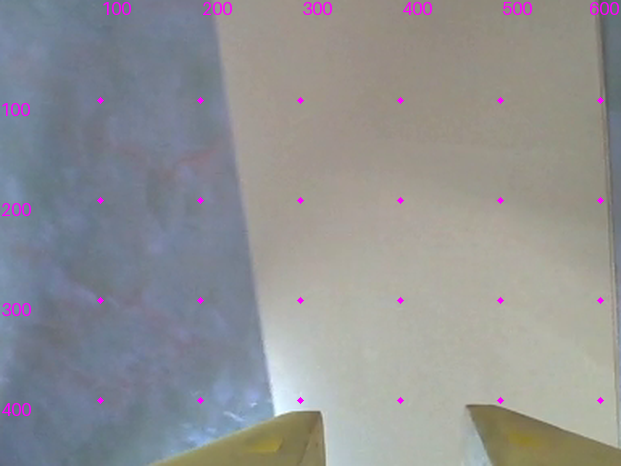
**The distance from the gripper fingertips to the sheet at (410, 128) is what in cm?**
6.7

